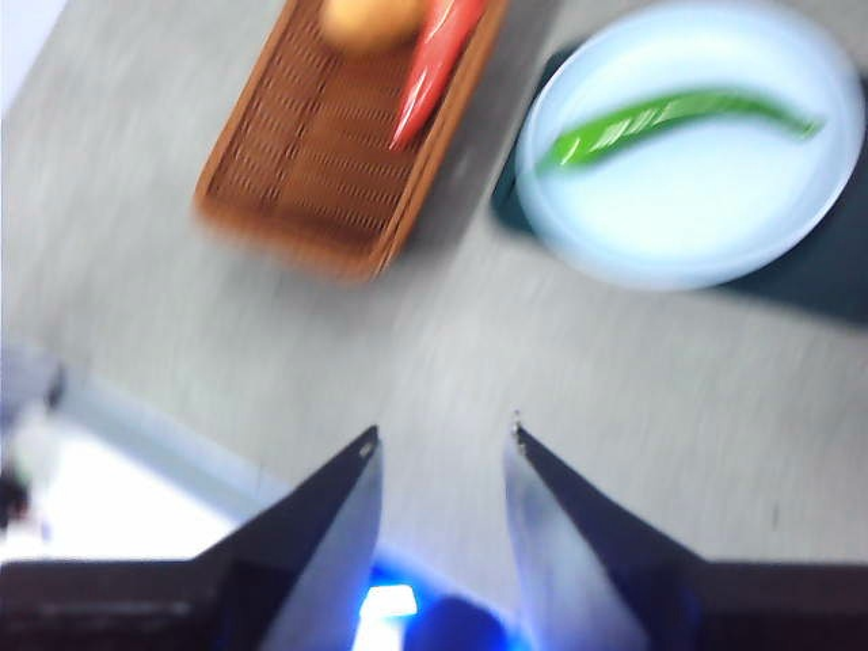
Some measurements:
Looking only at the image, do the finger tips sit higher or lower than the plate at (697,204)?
Lower.
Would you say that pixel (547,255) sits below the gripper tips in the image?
No.
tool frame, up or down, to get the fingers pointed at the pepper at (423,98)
Up.
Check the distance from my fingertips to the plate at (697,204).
336 millimetres.
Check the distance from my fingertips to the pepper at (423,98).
380 millimetres.
